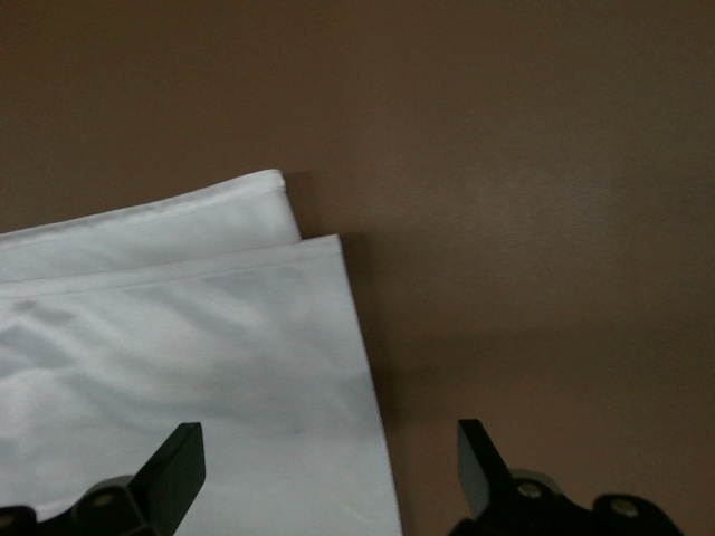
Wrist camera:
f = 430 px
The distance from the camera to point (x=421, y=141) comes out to 9.1 in.
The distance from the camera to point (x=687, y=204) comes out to 8.6 in.
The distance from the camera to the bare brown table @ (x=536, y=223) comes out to 9.0 in.
